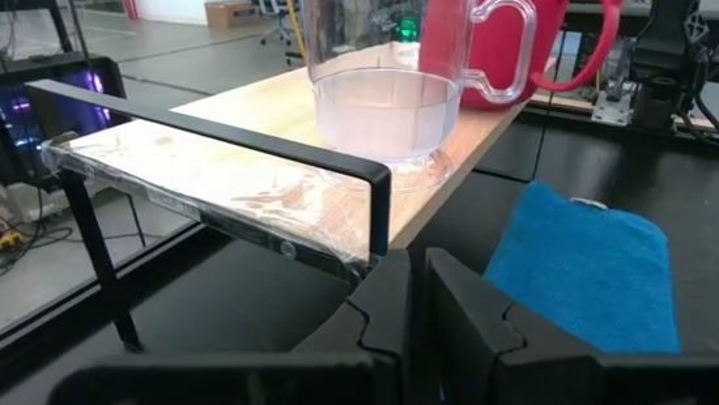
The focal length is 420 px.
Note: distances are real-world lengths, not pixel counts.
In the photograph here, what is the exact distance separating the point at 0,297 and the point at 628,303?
1928mm

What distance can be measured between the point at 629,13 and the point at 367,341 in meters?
1.160

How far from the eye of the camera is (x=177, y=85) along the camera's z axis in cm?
373.3

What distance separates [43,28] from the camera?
2.379m

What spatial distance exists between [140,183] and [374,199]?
4.96 inches

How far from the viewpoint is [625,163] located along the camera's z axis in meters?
0.539

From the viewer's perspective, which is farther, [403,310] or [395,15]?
[395,15]

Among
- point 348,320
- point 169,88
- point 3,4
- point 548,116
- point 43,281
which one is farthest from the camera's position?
point 169,88

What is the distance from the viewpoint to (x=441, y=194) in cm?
19.5

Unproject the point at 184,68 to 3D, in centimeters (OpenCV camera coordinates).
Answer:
(-171.4, -132.2, 421.3)

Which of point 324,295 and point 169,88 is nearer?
point 324,295

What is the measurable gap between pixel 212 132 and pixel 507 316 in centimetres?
12.8

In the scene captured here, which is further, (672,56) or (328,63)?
(672,56)

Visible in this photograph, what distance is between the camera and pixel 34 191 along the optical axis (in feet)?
6.134

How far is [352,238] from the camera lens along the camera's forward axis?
154 mm

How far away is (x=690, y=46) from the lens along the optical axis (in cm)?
52.2

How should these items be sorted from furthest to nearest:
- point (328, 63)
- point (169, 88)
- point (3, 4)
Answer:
point (169, 88) > point (3, 4) > point (328, 63)

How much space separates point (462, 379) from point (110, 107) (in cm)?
18.2

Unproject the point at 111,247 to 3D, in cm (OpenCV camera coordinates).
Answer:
(-103.4, 18.8, 181.1)

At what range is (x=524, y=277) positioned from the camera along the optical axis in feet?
1.127

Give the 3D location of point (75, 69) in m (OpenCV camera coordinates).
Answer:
(-1.248, -0.584, 1.895)

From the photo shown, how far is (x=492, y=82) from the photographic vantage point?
7.41 inches

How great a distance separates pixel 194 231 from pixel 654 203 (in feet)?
1.596
